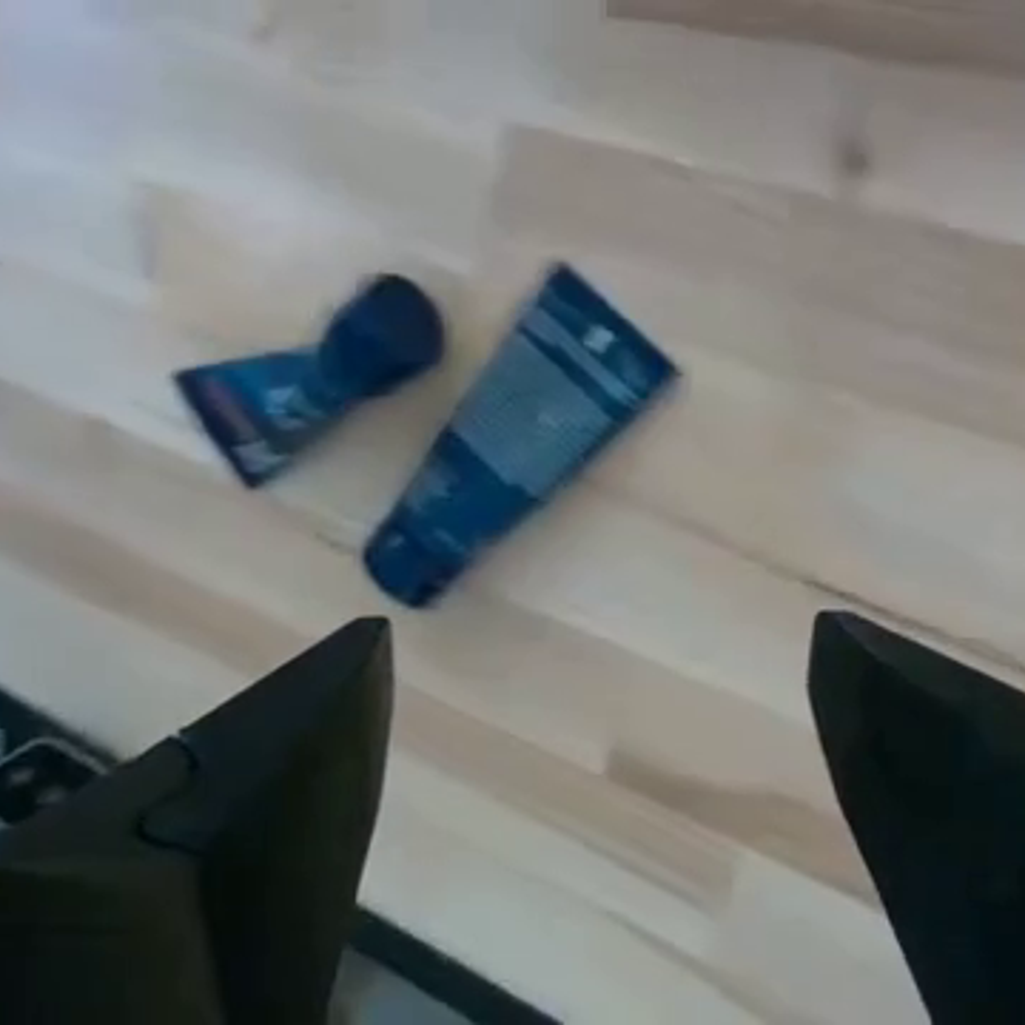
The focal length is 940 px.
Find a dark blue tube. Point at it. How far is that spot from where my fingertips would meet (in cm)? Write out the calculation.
Where the fingertips would meet: pixel (624, 666), depth ≈ 10.9 cm
Dark blue tube: pixel (573, 380), depth ≈ 25.3 cm
Forward = object depth - fingertip depth = 25.3 - 10.9 = 14.4 cm
Right of the fingertips ≈ 0.0 cm
Down from the fingertips ≈ -5.3 cm
Distance = √(forward² + right² + down²) = √(14.4² + 0.0² + (-5.3)²) = 15.3 cm
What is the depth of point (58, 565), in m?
0.374
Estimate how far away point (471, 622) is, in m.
0.295
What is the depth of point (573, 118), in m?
0.247
